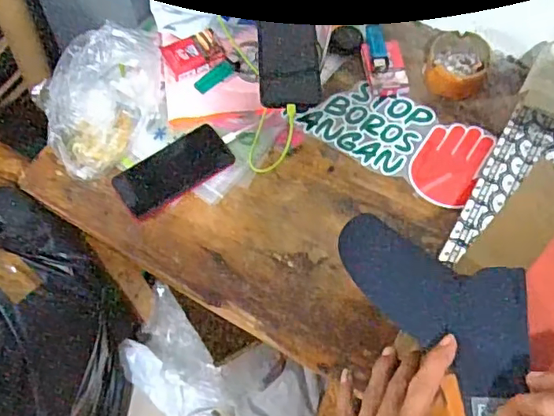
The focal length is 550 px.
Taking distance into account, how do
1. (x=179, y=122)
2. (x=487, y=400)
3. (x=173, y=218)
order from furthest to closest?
1. (x=179, y=122)
2. (x=173, y=218)
3. (x=487, y=400)

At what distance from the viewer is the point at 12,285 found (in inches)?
27.32

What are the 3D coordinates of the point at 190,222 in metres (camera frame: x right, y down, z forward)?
(-0.110, 0.018, 0.692)

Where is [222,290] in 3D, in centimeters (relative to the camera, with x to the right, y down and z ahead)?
(-6.4, 9.6, 64.5)

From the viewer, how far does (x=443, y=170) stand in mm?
729

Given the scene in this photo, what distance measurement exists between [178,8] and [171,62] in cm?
12.0

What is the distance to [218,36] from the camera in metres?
0.828

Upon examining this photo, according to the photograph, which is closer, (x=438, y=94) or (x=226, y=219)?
(x=226, y=219)

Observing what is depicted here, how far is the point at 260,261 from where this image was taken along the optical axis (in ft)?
2.190

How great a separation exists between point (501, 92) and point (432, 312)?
458 mm

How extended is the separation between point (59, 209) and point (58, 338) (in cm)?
17.6

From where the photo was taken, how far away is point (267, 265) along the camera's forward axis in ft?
2.177

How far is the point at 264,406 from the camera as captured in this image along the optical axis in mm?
1250

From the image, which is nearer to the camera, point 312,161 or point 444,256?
point 444,256

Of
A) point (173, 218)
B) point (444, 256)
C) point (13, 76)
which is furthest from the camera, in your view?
point (13, 76)

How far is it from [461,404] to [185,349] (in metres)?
0.851

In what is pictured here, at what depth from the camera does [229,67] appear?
31.92 inches

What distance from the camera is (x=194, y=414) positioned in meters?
1.244

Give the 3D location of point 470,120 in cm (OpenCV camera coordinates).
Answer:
(26.7, -12.2, 78.0)

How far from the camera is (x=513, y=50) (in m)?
0.829

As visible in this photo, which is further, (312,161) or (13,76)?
(13,76)

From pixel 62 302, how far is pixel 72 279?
0.114 ft

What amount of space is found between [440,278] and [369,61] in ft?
1.411
